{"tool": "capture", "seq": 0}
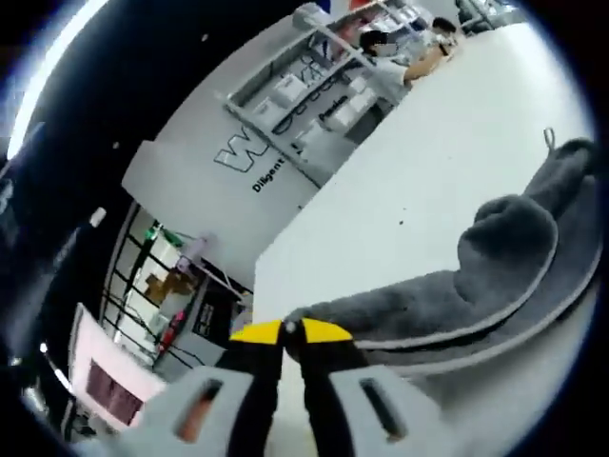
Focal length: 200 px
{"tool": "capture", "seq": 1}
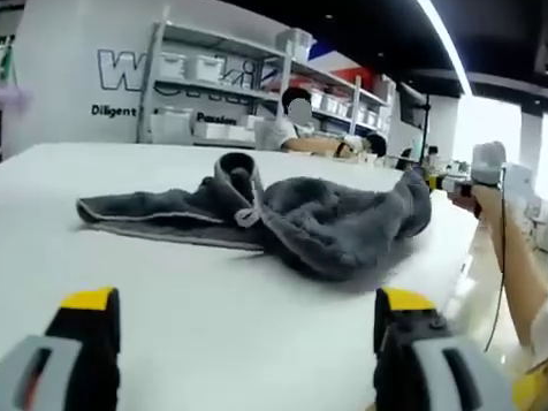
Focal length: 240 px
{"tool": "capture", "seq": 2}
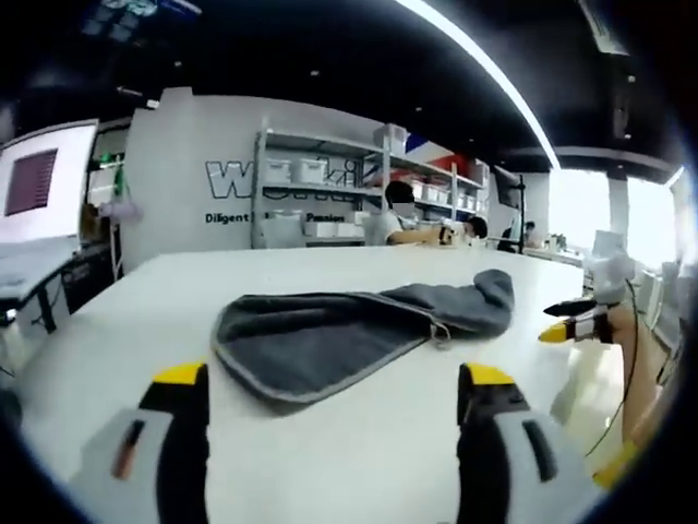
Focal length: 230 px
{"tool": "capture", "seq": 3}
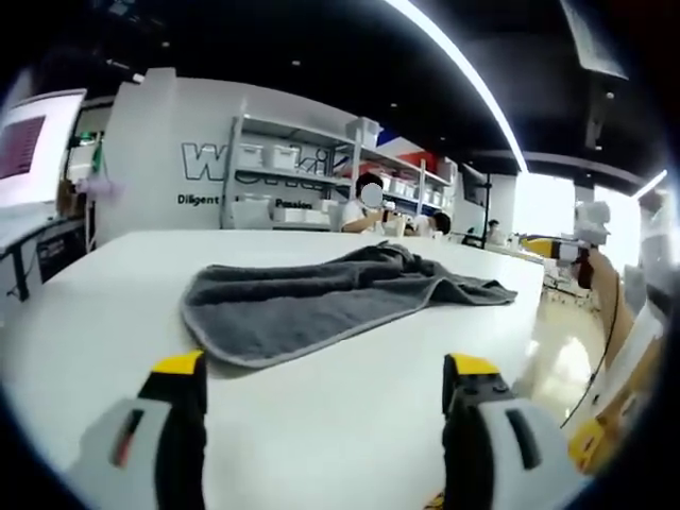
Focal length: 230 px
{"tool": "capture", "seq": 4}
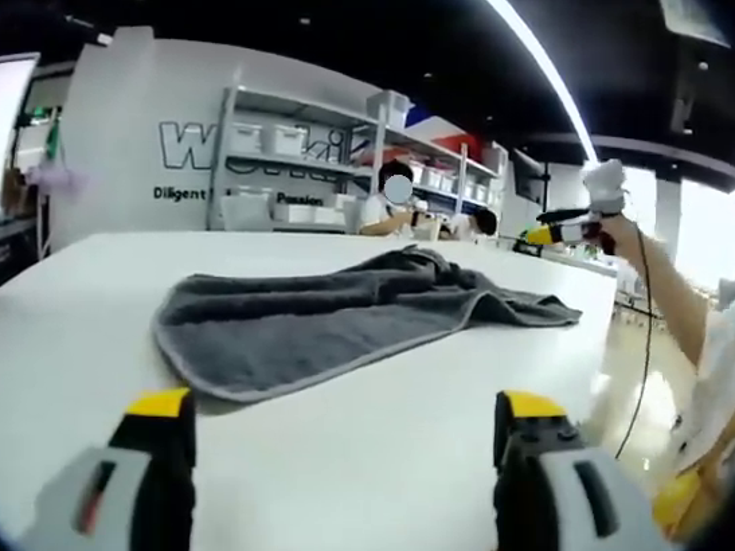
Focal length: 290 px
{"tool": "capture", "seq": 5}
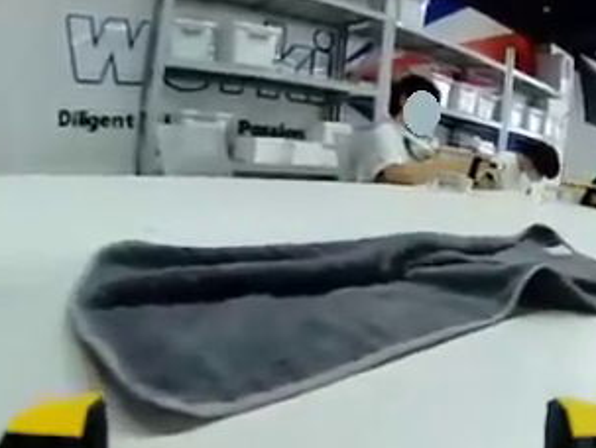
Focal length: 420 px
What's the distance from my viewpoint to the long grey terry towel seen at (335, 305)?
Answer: 1.1 ft.
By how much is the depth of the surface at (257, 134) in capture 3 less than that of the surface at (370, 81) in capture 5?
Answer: 2.8 ft.
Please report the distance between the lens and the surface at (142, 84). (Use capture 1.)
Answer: 7.0 ft.
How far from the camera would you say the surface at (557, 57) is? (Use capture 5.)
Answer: 14.0 ft.
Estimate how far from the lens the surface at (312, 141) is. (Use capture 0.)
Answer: 4.5 ft.
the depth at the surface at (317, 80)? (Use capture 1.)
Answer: 11.4 ft.
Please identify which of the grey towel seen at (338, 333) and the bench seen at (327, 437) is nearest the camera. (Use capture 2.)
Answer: The bench.
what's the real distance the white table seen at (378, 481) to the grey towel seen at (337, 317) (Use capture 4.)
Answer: 0.7 ft.
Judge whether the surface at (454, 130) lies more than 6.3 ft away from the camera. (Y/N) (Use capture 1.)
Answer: Y.
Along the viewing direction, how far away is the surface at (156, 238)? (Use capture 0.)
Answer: 8.8 ft.
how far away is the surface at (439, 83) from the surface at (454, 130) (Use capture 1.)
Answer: 4.1 ft.
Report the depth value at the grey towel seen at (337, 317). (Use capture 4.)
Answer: 1.1 ft.
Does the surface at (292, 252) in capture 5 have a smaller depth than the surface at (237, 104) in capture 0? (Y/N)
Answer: Y.
